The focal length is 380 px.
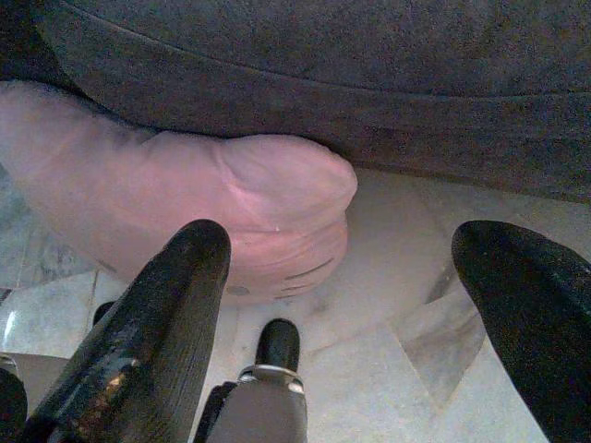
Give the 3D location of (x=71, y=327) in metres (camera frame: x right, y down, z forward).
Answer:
(-0.403, 0.194, 0.664)

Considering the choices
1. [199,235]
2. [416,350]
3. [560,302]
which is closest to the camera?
[560,302]

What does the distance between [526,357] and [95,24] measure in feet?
1.02

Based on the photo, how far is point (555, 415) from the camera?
0.07 m

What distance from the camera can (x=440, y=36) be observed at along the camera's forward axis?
23.8cm

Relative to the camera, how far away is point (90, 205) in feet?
1.34

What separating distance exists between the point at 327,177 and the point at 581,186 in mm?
255

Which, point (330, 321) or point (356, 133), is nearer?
point (356, 133)

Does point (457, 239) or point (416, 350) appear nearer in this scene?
point (457, 239)

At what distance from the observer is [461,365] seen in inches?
24.47

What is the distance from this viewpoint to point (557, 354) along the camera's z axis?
66 millimetres

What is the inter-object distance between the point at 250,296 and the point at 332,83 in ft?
1.13

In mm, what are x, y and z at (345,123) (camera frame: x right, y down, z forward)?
(42, -80, 308)

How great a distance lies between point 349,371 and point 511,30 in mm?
549

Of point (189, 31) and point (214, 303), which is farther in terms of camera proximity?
point (189, 31)

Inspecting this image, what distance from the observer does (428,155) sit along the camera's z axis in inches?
13.42

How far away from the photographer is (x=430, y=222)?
65.9 centimetres

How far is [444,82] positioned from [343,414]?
0.56m

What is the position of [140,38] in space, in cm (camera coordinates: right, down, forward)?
(-11.0, -12.9, 26.2)

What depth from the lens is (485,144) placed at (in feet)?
1.02

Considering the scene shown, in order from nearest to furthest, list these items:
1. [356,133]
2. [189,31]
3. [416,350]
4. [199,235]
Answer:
[199,235], [189,31], [356,133], [416,350]

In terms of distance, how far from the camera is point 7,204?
70.3 cm

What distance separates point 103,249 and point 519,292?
19.31 inches
